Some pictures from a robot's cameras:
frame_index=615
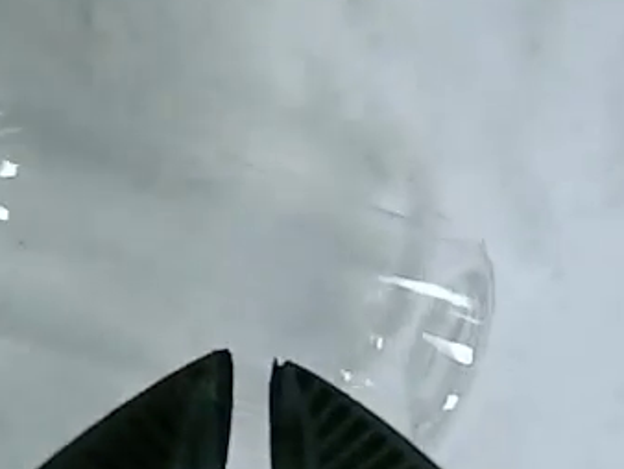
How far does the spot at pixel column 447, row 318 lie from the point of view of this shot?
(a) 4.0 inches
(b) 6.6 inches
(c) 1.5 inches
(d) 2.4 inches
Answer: b
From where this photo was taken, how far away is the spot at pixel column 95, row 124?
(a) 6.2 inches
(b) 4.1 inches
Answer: a
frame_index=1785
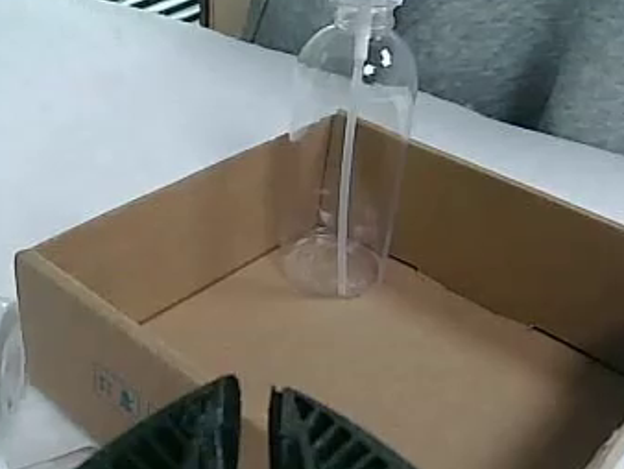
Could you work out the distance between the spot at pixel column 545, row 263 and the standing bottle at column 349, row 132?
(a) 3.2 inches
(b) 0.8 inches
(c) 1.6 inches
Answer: a
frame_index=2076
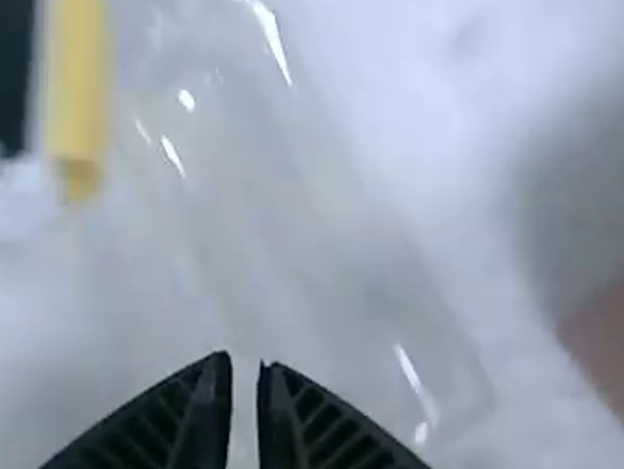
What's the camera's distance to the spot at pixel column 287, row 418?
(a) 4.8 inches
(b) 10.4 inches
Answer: a
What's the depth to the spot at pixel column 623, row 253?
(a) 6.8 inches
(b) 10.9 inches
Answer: a
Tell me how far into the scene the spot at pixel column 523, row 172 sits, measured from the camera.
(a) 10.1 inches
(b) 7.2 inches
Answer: b
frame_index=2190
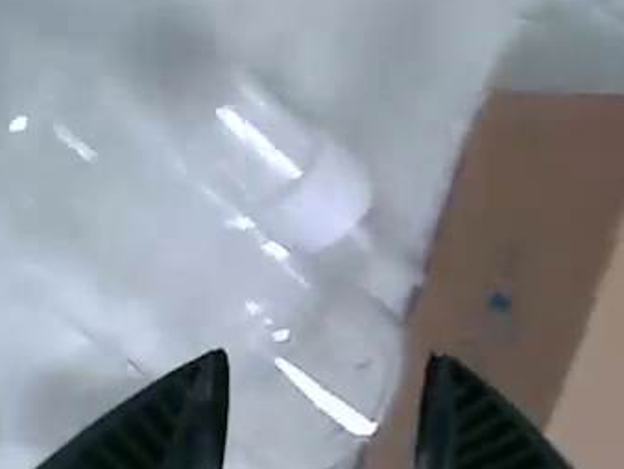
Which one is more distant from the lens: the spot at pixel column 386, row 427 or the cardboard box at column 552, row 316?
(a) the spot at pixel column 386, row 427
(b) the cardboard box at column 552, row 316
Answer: a
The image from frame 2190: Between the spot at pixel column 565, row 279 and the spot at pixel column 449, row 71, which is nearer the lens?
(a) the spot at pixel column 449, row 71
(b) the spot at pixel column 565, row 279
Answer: b
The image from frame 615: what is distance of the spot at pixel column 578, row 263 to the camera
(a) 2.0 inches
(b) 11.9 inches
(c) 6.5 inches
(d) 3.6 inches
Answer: c
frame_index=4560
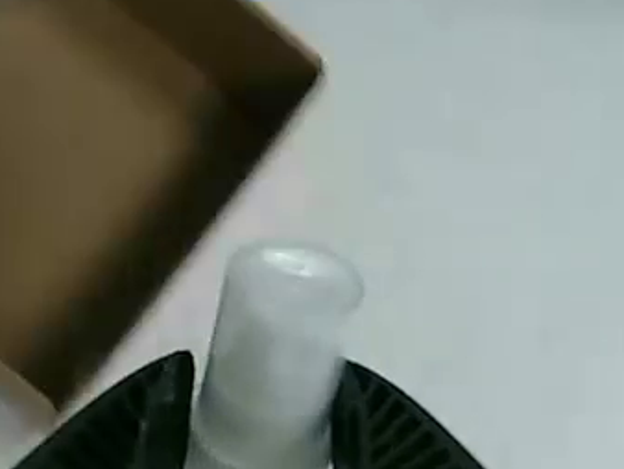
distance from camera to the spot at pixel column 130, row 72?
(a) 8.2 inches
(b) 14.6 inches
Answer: b
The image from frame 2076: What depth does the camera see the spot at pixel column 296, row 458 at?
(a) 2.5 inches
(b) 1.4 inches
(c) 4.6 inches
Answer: c
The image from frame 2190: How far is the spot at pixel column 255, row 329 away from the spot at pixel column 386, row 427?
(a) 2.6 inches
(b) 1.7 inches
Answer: b
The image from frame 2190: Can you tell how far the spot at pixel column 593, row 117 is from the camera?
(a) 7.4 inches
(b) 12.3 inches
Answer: a
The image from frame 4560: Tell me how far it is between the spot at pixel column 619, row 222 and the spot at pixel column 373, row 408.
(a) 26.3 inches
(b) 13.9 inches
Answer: b
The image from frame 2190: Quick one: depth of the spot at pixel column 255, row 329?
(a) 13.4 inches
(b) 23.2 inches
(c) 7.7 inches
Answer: c
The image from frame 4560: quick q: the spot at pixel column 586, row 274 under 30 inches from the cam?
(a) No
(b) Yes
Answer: b
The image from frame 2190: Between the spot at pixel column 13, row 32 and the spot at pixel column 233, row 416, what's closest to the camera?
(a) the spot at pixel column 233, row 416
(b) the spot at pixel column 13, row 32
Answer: b
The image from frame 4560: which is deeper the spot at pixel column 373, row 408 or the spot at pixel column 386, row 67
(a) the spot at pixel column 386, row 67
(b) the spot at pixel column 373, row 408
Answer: a
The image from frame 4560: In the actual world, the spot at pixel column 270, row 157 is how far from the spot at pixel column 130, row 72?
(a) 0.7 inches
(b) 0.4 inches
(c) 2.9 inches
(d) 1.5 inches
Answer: c
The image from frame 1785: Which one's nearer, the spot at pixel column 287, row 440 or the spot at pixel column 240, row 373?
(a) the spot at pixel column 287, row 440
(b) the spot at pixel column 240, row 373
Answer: a
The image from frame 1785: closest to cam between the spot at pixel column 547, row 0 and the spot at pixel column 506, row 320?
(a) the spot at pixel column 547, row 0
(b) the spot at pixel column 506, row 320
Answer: b
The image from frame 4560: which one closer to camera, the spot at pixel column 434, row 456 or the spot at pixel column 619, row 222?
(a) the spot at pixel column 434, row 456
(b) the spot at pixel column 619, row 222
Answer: a
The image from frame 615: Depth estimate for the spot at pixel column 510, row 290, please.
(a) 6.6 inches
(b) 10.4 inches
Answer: a
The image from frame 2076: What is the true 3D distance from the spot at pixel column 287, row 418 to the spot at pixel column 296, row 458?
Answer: 0.3 inches
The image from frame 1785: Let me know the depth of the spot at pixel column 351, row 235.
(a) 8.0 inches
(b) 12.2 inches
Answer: b
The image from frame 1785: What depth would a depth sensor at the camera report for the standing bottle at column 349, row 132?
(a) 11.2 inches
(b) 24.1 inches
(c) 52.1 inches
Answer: a
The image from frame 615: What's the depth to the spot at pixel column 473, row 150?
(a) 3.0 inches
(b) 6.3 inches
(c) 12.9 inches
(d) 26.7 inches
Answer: b
